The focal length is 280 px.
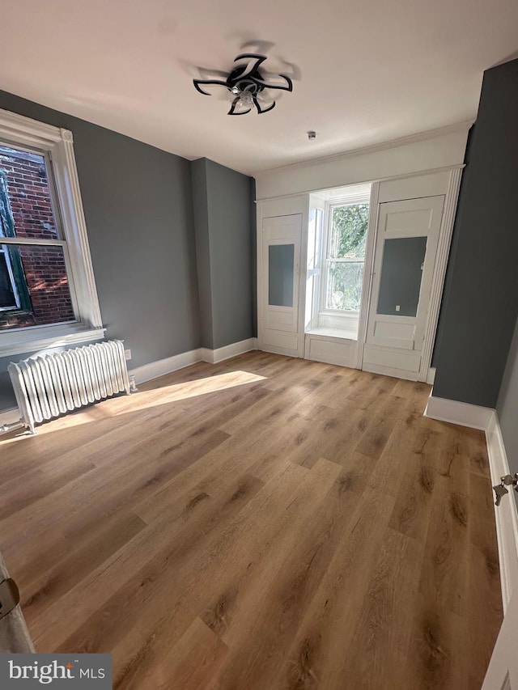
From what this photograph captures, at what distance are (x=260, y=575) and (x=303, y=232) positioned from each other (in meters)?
3.76

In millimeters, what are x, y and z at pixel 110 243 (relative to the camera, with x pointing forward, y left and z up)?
(2934, 1536, 1047)

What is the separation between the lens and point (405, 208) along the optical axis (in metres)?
3.18

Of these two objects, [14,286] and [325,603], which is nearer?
[325,603]

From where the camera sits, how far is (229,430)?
243 cm

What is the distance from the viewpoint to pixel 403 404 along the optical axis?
2.86 metres

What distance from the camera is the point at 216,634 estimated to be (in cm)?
108

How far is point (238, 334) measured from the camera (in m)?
4.49

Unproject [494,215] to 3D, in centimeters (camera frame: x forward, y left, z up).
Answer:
(208, -172, 95)

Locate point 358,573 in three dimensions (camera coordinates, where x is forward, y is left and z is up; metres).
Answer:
(1.29, -0.45, -1.04)

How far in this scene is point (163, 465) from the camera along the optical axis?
201 centimetres

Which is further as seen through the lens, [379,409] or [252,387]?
[252,387]

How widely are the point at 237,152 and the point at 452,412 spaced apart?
140 inches

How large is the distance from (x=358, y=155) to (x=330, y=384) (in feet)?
8.90

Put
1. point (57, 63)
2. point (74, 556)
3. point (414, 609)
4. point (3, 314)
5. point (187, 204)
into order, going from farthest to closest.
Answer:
1. point (187, 204)
2. point (3, 314)
3. point (57, 63)
4. point (74, 556)
5. point (414, 609)

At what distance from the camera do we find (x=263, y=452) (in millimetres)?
2133

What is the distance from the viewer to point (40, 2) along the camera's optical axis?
1.43 m

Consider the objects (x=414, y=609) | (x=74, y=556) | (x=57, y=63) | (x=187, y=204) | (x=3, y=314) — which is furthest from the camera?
(x=187, y=204)

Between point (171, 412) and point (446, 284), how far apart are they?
3.20 meters

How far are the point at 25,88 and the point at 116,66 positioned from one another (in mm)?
850

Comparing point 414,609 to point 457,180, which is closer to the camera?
point 414,609

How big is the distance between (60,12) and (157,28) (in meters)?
0.49

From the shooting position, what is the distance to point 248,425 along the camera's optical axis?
2512 mm
